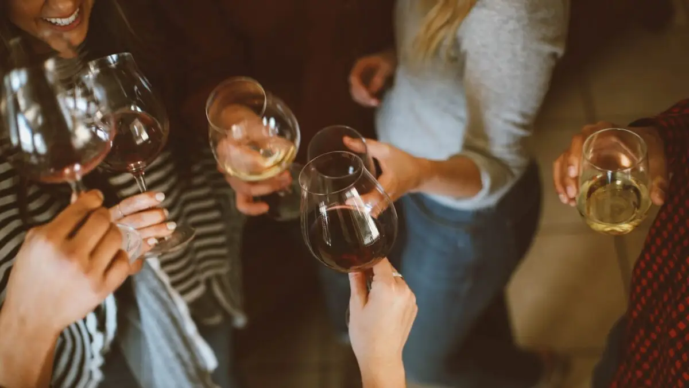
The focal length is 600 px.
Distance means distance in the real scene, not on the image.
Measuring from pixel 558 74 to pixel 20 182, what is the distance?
57.6 inches

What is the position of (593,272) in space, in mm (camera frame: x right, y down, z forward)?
(594, 188, 1426)

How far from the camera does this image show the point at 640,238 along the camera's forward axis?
1127mm

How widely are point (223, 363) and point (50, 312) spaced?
21.1 inches

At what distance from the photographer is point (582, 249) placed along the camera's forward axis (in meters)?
1.47

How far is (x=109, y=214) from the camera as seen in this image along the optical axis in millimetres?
664

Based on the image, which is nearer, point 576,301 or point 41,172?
point 41,172

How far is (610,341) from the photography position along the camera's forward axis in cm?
91

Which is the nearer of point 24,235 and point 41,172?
point 41,172

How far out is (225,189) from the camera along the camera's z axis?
98 cm

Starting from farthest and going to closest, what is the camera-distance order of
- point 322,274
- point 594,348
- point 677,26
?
point 677,26 > point 594,348 > point 322,274

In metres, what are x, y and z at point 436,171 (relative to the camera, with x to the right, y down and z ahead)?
(0.12, -0.03, 0.79)

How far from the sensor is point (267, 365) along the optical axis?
4.39 feet

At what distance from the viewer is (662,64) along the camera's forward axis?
1676mm

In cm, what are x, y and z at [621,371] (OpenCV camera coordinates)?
(35, 23, 76)

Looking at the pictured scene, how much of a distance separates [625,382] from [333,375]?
27.3 inches

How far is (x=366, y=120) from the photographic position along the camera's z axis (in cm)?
110

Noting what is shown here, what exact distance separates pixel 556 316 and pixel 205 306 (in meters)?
0.81

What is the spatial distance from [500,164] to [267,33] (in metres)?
0.51

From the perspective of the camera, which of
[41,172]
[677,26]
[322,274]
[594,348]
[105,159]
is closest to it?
[41,172]

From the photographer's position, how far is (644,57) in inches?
67.3

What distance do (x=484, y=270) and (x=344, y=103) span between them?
1.26 feet

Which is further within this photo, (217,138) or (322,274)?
(322,274)
